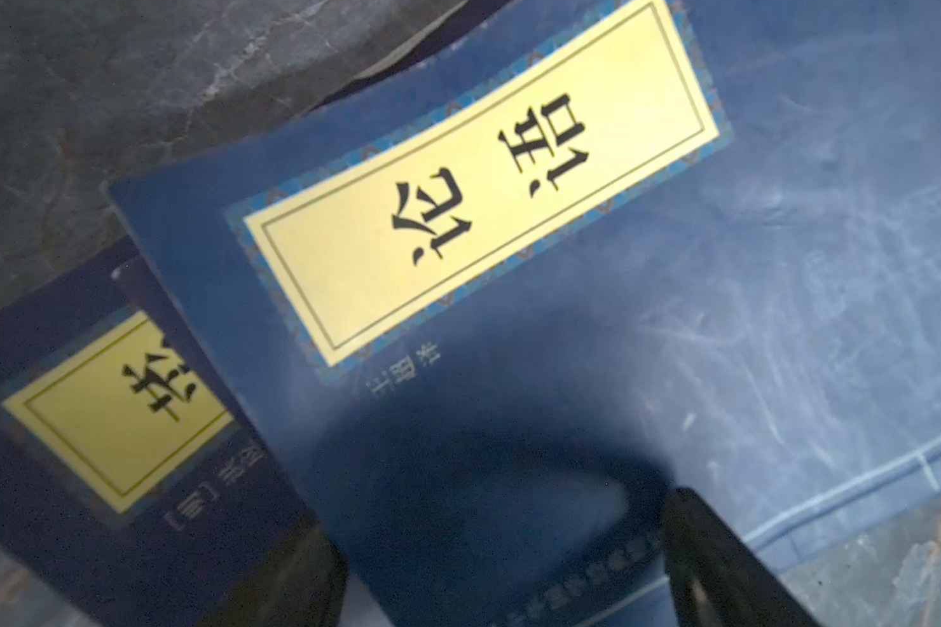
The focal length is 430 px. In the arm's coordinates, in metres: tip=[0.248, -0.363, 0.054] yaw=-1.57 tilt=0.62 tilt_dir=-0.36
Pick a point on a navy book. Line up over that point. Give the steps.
Navy book: pixel (702, 239)
Where the gripper would land: (496, 523)
Gap right in the picture ≈ 0.040 m
Gap up in the picture ≈ 0.057 m
Picture right, in the arm's axes = (cos(yaw), sin(yaw)) = (cos(-1.57), sin(-1.57)) = (0.001, -1.000)
Picture up, in the arm's axes = (-sin(yaw), cos(yaw)) = (1.000, 0.001)
Move = gap right × picture right + gap up × picture up = 0.040 × (0.001, -1.000) + 0.057 × (1.000, 0.001) = (0.057, -0.040) m
Target = tip + move = (0.248, -0.363) + (0.057, -0.040) = (0.305, -0.403) m
Length of the move = √(0.057² + (-0.040)²) = 0.070 m
Lined up already (within 0.02 m)? 0.070 ≥ 0.02, so no
